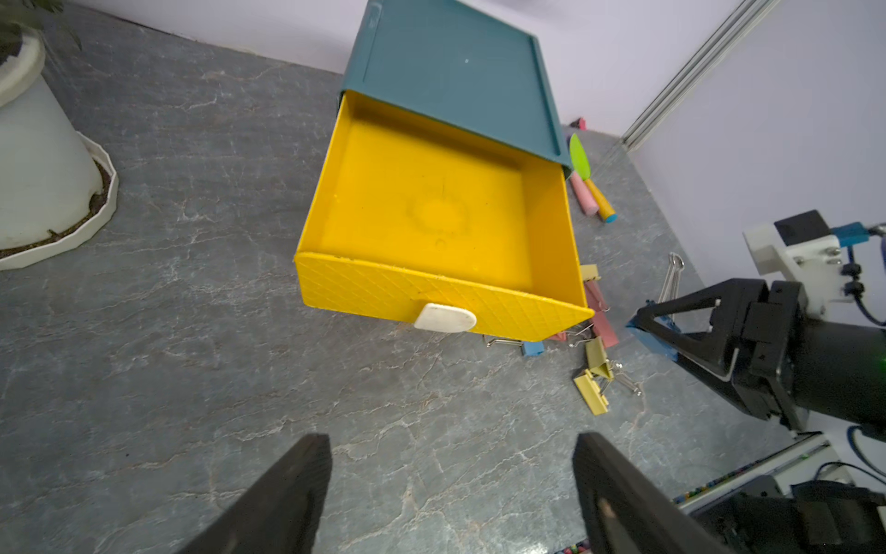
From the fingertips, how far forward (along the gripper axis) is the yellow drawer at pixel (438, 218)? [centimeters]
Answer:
19.1 centimeters
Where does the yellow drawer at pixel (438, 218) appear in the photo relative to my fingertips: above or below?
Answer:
above
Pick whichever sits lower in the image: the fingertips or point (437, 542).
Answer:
point (437, 542)
